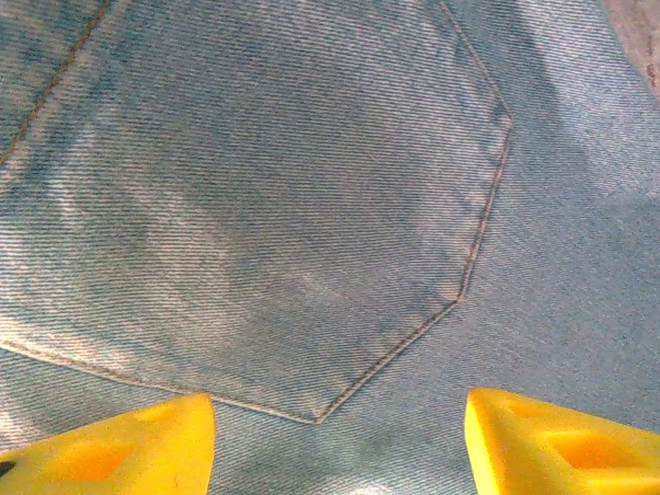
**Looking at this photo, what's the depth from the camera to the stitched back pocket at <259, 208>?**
About 15.4 centimeters.

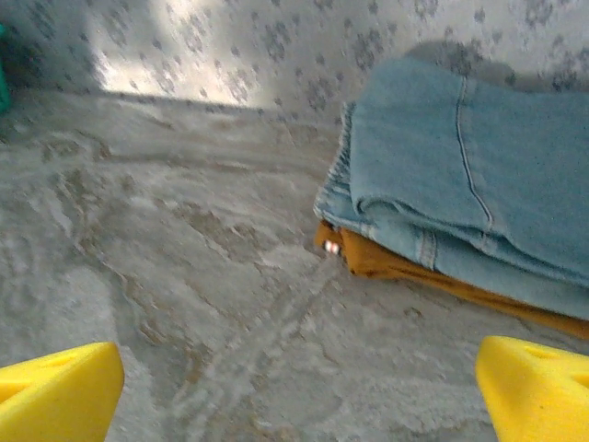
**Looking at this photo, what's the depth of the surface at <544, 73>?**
About 41.2 centimeters.

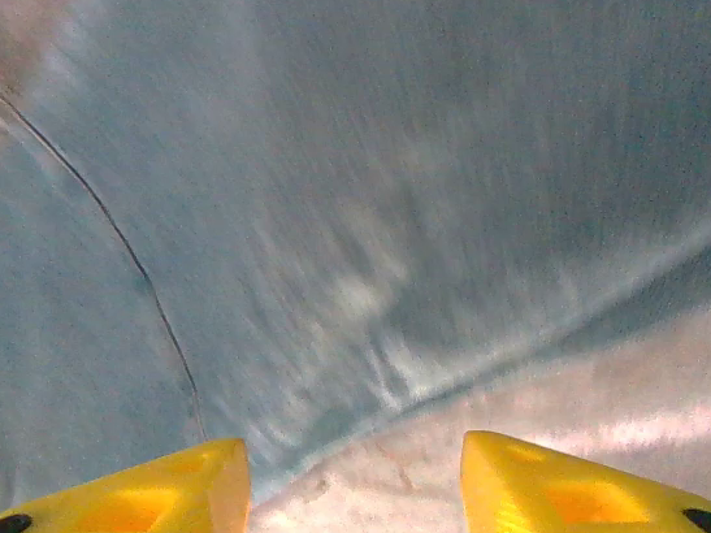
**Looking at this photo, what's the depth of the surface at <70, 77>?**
About 24.8 centimeters.

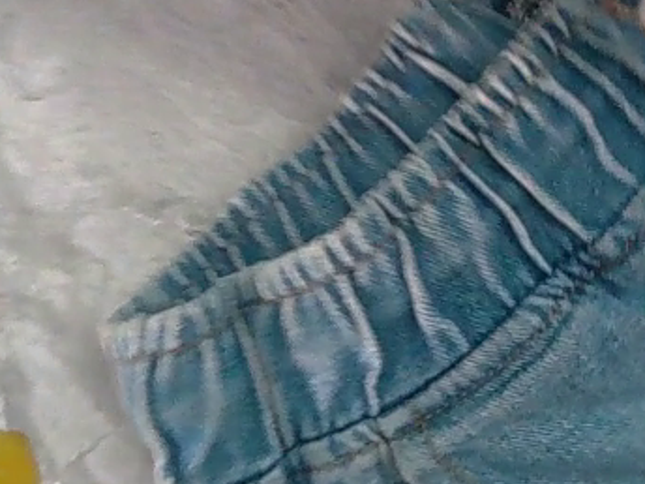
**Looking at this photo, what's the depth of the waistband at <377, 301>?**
About 17.3 centimeters.

